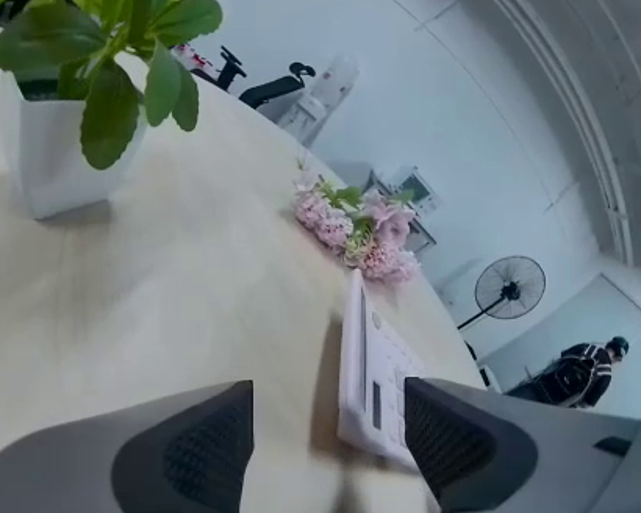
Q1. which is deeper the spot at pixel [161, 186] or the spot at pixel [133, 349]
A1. The spot at pixel [161, 186]

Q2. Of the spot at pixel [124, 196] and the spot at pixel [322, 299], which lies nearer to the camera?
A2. The spot at pixel [124, 196]

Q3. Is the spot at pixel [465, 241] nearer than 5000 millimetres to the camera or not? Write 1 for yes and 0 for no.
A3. 1

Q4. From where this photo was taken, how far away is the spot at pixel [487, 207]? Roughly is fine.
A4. 2509 millimetres

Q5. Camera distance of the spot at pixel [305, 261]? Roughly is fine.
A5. 246 millimetres

